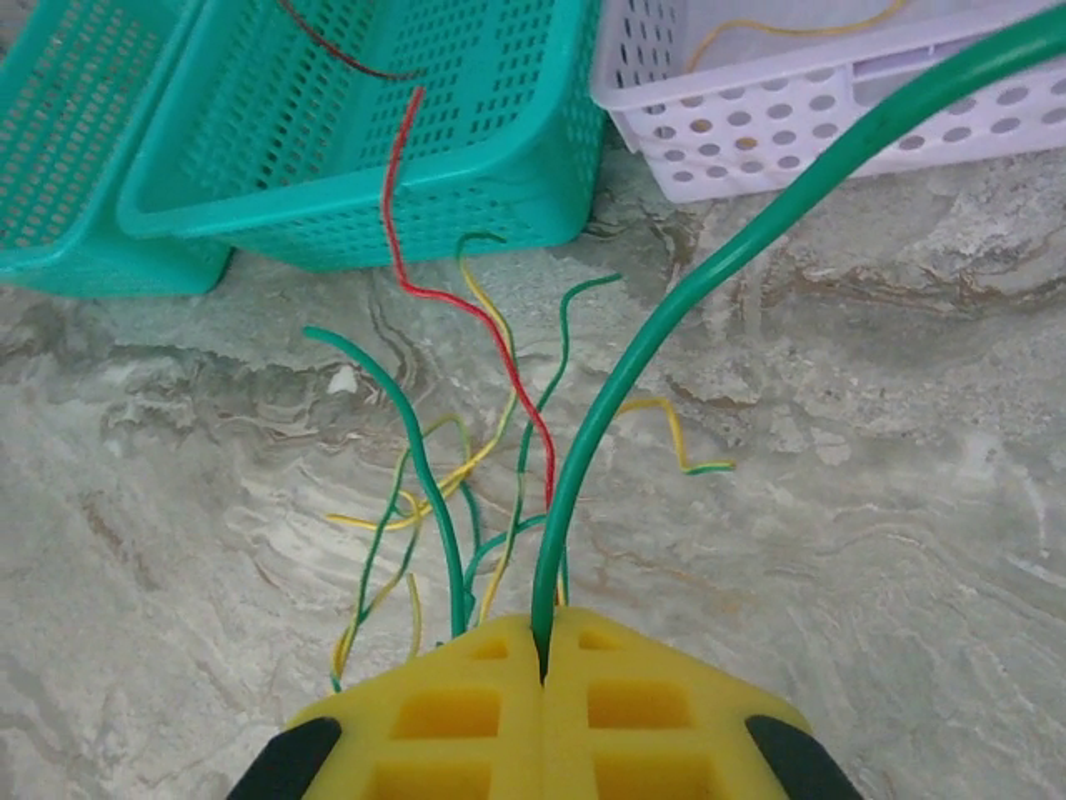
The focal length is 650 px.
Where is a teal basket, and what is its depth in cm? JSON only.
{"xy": [264, 154], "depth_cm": 39.8}
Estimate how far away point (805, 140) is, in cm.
25.5
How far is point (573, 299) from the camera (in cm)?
32.1
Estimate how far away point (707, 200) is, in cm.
30.7
